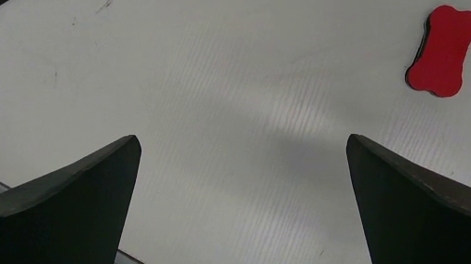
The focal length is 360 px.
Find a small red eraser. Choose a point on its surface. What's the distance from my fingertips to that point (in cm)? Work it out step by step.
Where the fingertips would meet: pixel (241, 144), depth ≈ 14.9 cm
Small red eraser: pixel (435, 72), depth ≈ 28.8 cm
Forward = object depth - fingertip depth = 28.8 - 14.9 = 13.9 cm
Right of the fingertips ≈ 15.3 cm
Down from the fingertips ≈ -4.0 cm
Straight-line distance = sqrt(forward^2 + right^2 + down^2) = sqrt(13.9^2 + 15.3^2 + (-4.0)^2) = 21.1 cm
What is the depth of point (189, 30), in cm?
36.2
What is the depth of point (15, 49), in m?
0.420
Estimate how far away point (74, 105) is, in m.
0.393
